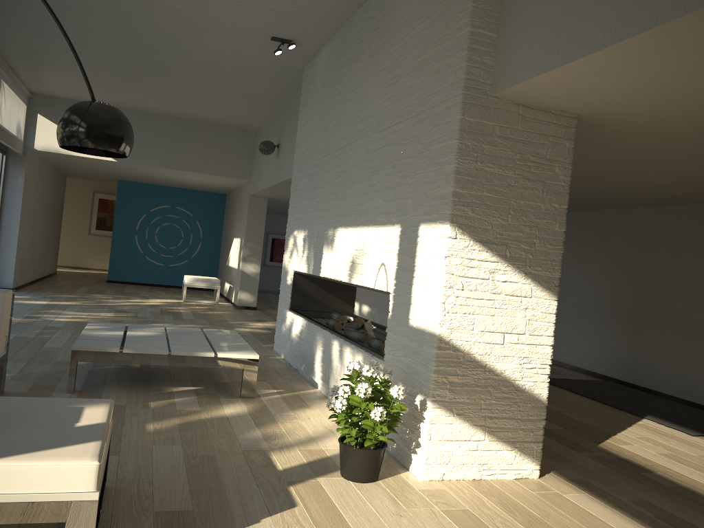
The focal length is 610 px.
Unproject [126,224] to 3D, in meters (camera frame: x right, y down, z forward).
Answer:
(-4.82, -0.68, 13.00)

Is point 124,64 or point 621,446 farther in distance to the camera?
point 124,64

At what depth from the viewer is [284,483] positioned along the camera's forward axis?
9.17 ft

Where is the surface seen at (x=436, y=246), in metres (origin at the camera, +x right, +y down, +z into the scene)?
(0.43, -0.05, 3.12)

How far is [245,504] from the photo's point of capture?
2.53 m

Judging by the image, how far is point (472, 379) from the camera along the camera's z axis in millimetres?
3100

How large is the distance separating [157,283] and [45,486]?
39.1 ft

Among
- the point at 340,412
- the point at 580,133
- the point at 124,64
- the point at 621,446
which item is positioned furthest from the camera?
the point at 124,64

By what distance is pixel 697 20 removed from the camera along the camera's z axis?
1.99 meters

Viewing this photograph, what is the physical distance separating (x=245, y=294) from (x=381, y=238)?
272 inches

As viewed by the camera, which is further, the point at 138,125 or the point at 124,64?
the point at 138,125

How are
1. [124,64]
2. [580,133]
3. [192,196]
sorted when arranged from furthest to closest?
[192,196]
[124,64]
[580,133]

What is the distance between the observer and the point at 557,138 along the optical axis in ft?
10.5

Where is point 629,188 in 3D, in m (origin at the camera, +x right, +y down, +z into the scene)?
(2.50, -0.61, 5.50)

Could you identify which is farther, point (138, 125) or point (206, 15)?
point (138, 125)

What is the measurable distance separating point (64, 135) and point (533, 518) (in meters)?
2.52

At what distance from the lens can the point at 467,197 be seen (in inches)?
120

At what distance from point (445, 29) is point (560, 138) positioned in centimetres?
85

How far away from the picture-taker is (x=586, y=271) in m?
7.35

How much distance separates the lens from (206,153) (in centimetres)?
1015

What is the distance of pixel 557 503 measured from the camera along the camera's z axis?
291 cm

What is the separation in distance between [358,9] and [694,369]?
14.8 feet

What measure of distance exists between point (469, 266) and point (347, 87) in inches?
95.3
